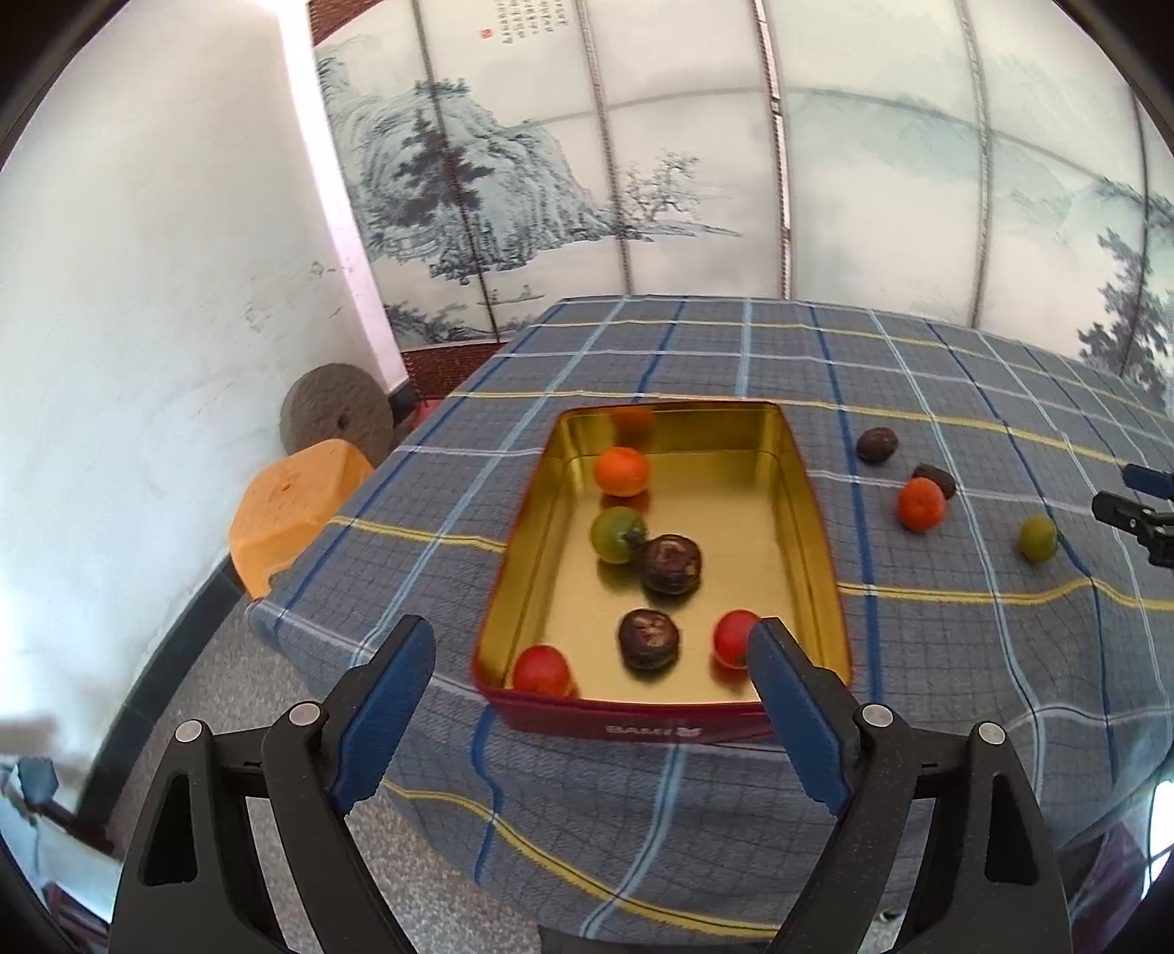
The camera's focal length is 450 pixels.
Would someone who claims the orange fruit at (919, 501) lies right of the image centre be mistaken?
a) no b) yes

a)

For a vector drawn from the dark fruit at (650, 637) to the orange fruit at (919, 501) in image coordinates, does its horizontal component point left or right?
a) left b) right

b)

